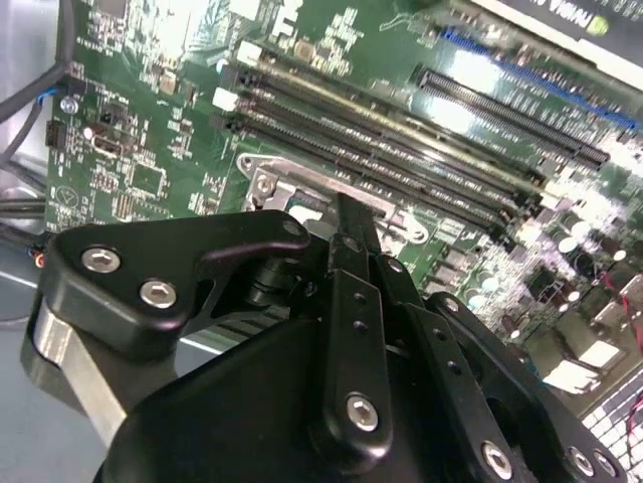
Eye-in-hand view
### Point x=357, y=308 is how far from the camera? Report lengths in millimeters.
~91mm

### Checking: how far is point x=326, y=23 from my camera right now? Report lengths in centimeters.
~16.5cm

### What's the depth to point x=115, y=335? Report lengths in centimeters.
~6.9cm

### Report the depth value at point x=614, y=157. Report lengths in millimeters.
~181mm

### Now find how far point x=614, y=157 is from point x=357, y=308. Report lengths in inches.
~6.5in

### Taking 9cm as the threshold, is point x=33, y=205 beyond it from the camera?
Yes

